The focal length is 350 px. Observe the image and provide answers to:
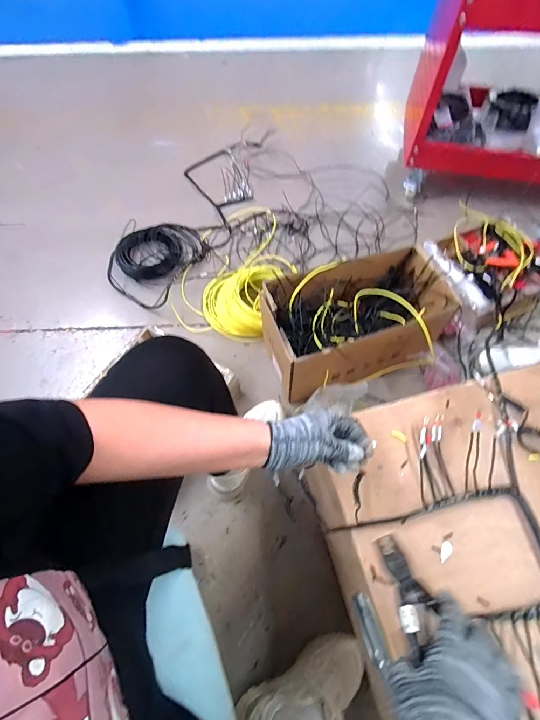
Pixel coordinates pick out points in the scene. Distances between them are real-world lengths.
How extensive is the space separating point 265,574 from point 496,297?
0.87 metres

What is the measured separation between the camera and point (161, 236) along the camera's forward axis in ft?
3.61

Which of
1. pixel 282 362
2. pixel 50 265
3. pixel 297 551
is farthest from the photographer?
pixel 50 265

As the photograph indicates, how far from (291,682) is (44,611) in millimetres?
591

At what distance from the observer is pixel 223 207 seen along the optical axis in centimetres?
122.8

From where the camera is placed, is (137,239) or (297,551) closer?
(297,551)

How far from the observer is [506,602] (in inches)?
18.21

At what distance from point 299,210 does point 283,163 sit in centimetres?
32.7

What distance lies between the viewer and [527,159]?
1.07m

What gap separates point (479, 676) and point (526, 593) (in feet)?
0.69

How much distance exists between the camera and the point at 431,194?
3.970ft

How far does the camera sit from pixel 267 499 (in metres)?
0.80

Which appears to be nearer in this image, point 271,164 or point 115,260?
point 115,260

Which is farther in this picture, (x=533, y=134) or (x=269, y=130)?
(x=269, y=130)

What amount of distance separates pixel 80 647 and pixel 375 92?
271.1cm

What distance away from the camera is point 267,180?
1.30 m

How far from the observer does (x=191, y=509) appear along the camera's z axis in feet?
2.60

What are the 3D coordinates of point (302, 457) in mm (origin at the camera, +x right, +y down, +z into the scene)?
(38, 114, 416)

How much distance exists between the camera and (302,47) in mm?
1876

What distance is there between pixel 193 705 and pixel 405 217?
4.289 ft

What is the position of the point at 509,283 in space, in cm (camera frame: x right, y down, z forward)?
(62.2, -19.9, 91.7)

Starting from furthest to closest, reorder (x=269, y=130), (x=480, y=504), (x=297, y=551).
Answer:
(x=269, y=130), (x=297, y=551), (x=480, y=504)

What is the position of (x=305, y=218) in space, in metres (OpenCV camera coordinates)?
(0.120, -0.472, 1.179)
